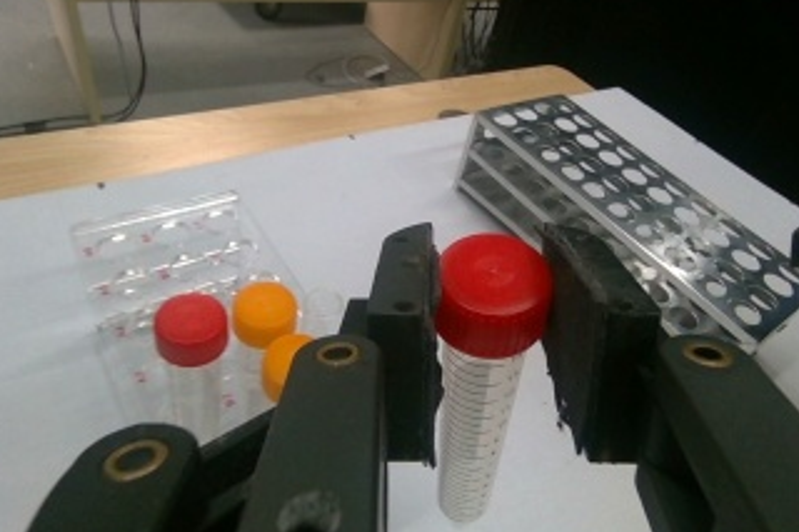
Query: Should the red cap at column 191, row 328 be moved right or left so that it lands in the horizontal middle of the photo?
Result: Right
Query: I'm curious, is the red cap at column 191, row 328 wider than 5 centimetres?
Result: No
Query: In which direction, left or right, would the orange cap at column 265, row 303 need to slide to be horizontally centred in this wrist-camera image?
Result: Right
